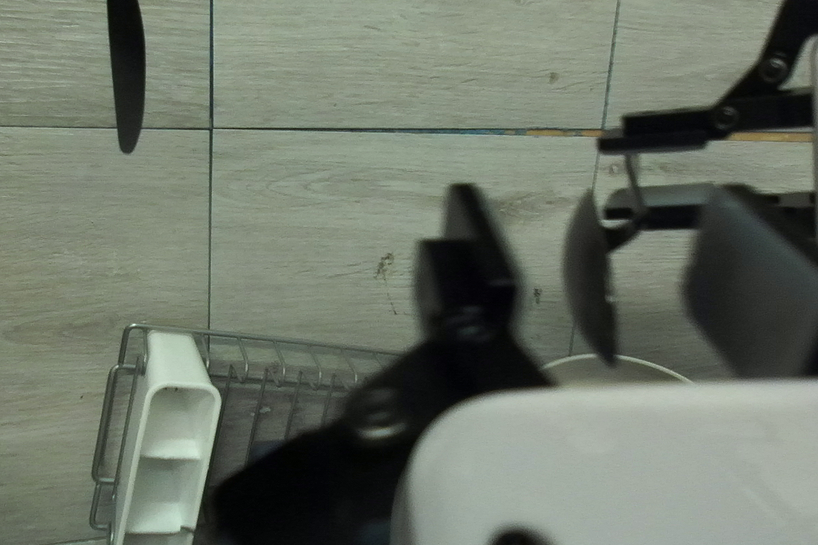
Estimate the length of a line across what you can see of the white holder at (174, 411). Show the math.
True span ≈ 4.9 cm
Edges: (125, 453), (207, 467)
Apparent span = √((207 - 125)² + (467 - 453)²) = 83 px
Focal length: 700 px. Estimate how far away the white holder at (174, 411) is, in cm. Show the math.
Depth = focal length · true span / apparent span = 700 · 4.9 / 83 = 41.3 cm
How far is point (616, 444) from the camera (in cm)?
7.6
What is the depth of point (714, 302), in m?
0.15
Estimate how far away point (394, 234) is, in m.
0.53
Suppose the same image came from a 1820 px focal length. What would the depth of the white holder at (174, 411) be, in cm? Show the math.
Depth = focal length · true span / apparent span = 1820 · 4.9 / 83 = 107.4 cm
